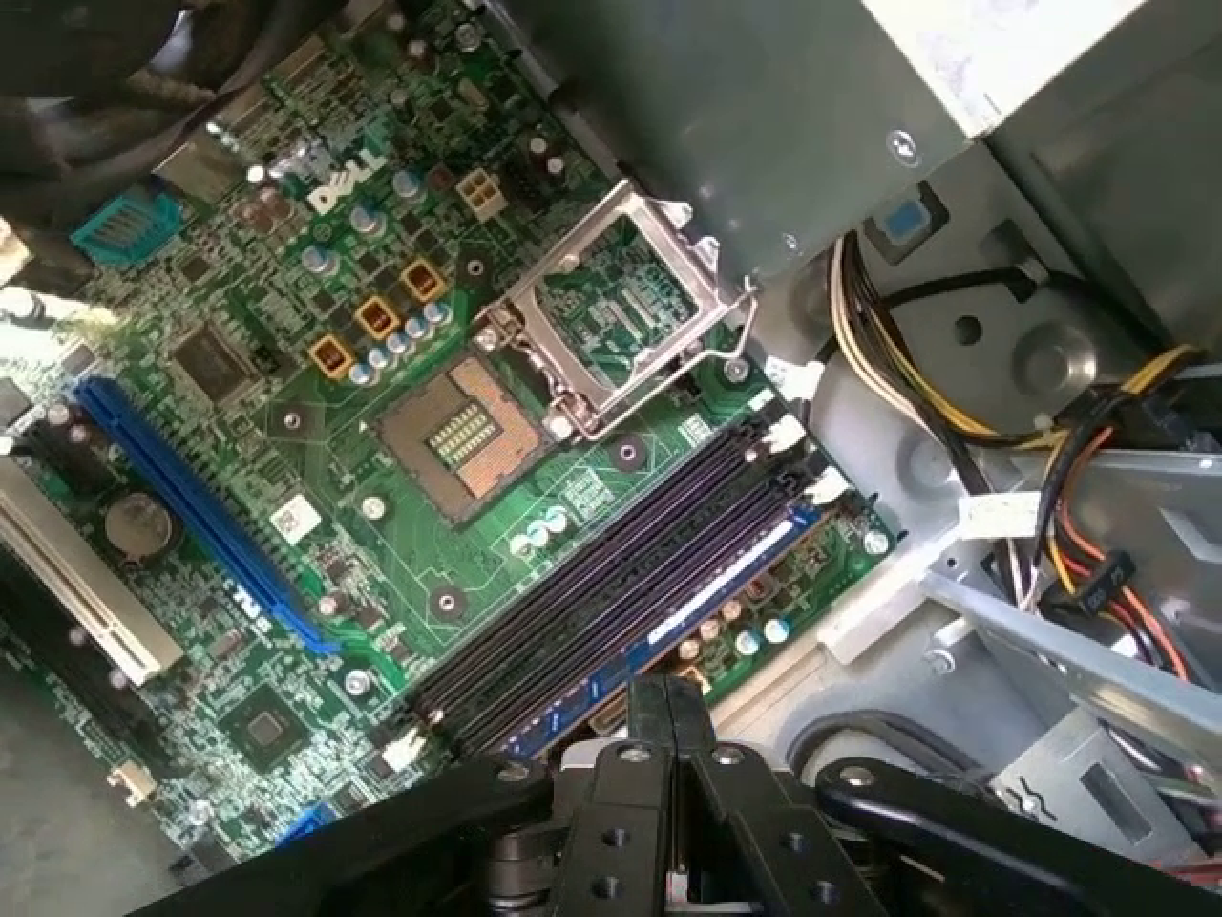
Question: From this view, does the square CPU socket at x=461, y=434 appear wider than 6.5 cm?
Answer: Nope.

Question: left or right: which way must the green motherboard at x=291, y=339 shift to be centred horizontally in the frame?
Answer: right

